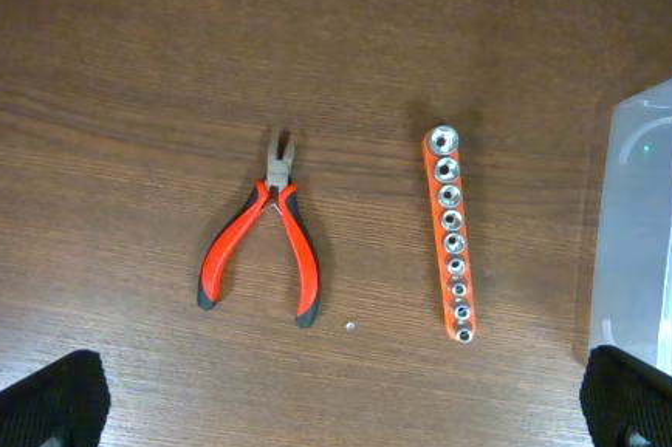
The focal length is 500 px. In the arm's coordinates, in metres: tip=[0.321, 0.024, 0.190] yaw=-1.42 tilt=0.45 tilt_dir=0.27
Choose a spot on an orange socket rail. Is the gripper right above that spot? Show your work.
Orange socket rail: pixel (442, 158)
Where the gripper would land: (366, 252)
Offset right in the picture ≈ 0.041 m
Offset up in the picture ≈ 0.054 m
Picture right, in the arm's axes = (cos(yaw), sin(yaw)) = (cos(-1.42), sin(-1.42)) = (0.150, -0.989)
Picture up, in the arm's axes = (-sin(yaw), cos(yaw)) = (0.989, 0.150)
Move = offset right * picture right + offset up * picture up = 0.041 * (0.150, -0.989) + 0.054 * (0.989, 0.150) = (0.060, -0.032) m
Goal = tip + move = (0.321, 0.024) + (0.060, -0.032) = (0.381, -0.008) m
Length of the move = sqrt(0.060^2 + (-0.032)^2) = 0.068 m
Lined up (within 0.02 m)? 0.068 >= 0.02, so no
